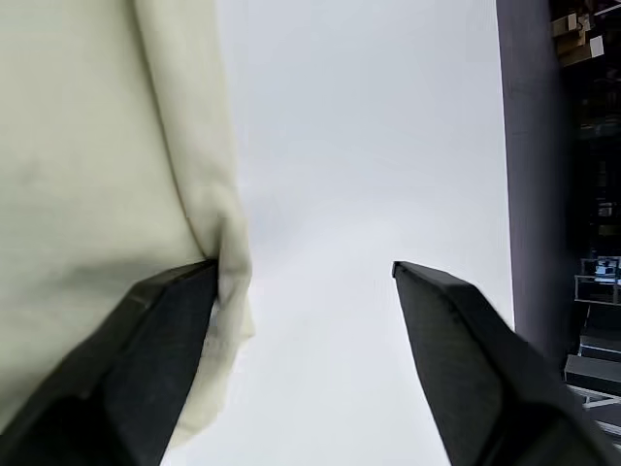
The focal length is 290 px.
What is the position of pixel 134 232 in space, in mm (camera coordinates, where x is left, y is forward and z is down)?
(48, 80, -5)

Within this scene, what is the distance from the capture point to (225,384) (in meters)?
0.10

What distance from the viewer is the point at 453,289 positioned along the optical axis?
6.9cm

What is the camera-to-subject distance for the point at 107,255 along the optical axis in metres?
0.08

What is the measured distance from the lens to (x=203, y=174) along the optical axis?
3.48 inches

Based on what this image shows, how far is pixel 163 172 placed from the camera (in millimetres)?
84

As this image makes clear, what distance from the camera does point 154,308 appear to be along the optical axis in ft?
0.21

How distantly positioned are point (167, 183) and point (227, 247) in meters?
0.03

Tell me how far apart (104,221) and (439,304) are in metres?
0.09

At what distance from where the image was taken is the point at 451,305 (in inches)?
2.56

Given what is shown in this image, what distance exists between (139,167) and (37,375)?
5.7 centimetres

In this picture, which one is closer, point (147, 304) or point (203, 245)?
point (147, 304)

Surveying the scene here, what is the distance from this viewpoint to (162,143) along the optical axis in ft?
0.28

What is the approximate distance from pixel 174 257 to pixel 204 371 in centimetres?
3.8

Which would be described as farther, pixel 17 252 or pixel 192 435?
pixel 192 435

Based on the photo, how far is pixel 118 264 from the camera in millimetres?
78

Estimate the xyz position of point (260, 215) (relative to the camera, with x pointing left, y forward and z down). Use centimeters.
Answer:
(1.8, 11.1, -1.3)

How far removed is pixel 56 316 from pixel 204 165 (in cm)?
5.4

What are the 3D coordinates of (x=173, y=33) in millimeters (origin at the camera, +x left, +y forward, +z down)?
(38, 81, -59)

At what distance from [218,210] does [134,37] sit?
49 millimetres
